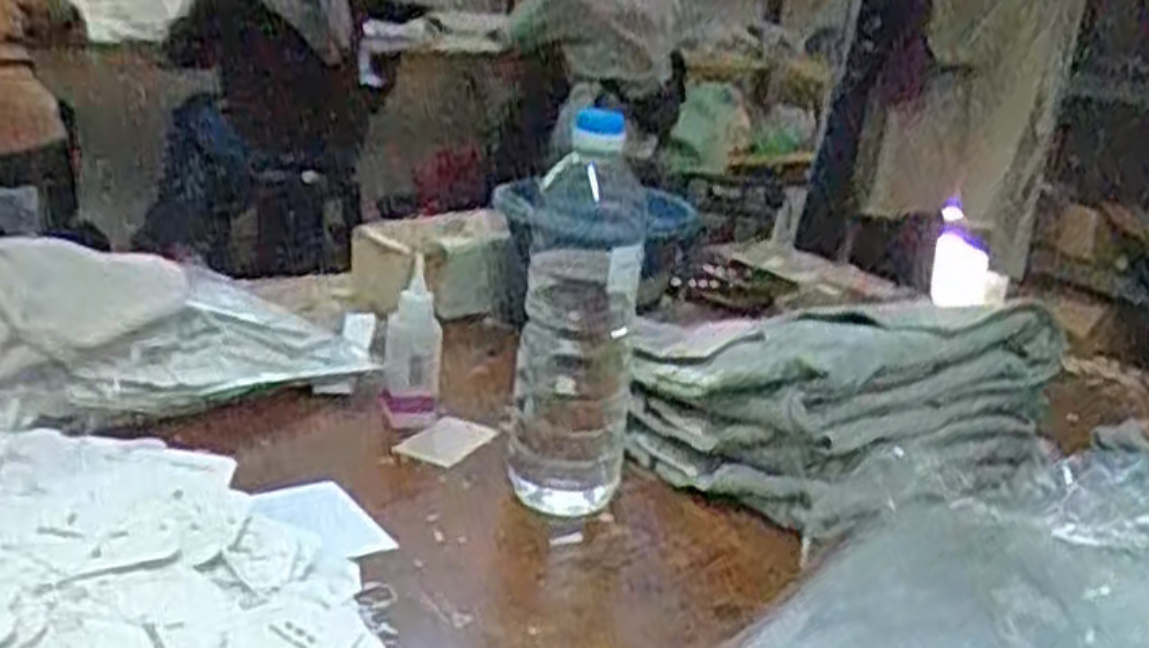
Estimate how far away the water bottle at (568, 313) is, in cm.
80.6
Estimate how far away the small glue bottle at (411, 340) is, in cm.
93.4
